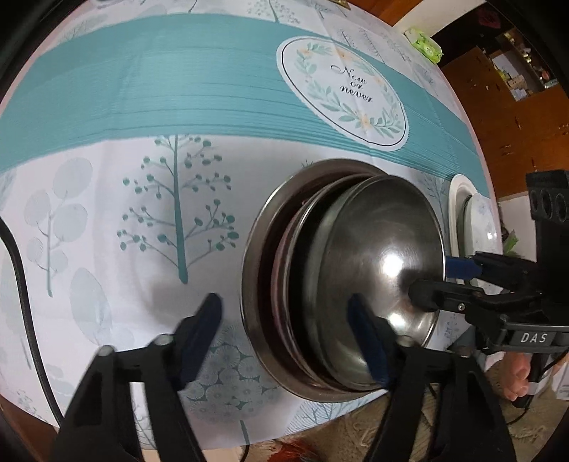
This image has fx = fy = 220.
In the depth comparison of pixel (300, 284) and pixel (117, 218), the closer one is pixel (300, 284).
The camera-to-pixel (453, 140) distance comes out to 319 millimeters.
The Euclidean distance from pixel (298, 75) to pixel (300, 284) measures 220 millimeters.
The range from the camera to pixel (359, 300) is 100 millimeters.
